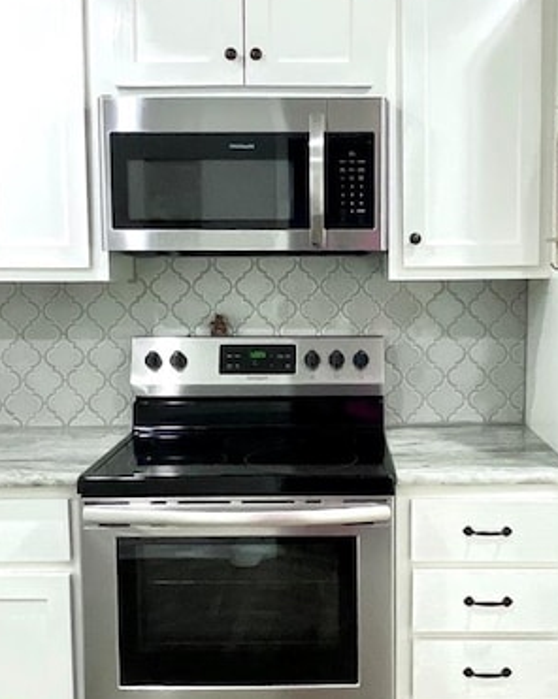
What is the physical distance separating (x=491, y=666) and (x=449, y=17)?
168cm

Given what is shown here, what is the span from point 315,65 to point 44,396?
1.31m

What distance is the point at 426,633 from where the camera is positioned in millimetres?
2072

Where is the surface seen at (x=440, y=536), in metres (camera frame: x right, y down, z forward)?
(0.40, 0.46, 2.05)

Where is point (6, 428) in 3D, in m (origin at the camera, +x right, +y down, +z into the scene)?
(-0.84, 0.24, 2.64)

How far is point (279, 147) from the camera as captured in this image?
215cm

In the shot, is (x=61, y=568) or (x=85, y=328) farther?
(x=85, y=328)

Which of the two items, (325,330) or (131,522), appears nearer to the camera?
(131,522)

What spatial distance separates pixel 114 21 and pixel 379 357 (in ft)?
3.89

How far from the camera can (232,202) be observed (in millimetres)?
2186

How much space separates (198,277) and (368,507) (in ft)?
3.14

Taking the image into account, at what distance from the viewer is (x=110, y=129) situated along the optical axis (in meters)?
2.18

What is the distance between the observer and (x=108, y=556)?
2.05 m

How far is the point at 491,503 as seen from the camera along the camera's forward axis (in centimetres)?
203

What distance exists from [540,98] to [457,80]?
0.23 metres

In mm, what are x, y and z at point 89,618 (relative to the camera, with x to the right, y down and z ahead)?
(-455, 655, 2068)

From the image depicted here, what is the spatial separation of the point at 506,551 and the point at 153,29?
163cm

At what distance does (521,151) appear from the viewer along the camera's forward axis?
2.16 metres

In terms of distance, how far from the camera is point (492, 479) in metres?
2.02

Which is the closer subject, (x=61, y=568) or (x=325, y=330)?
(x=61, y=568)

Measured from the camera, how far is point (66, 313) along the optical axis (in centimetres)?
262
